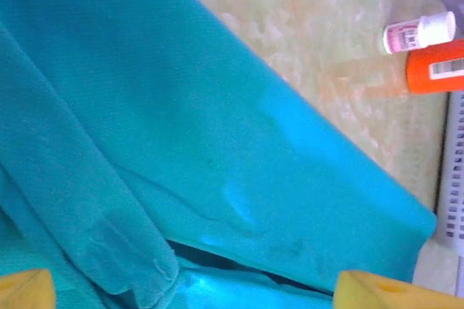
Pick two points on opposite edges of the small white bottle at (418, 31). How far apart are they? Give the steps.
Physical span ≈ 2.6 cm
Edge pixels: (416, 19), (422, 47)
Span in pixels = sqrt((422 - 416)^2 + (47 - 19)^2) = 29 px
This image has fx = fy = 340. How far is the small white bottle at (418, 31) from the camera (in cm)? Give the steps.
Distance from the camera = focal length * physical span / span in pixels = 340 * 2.6 / 29 = 30.5 cm
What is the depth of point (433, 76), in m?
0.344
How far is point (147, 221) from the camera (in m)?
0.142
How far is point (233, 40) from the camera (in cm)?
18.7
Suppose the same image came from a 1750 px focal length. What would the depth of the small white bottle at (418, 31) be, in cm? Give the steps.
Distance from the camera = focal length * physical span / span in pixels = 1750 * 2.6 / 29 = 156.9 cm
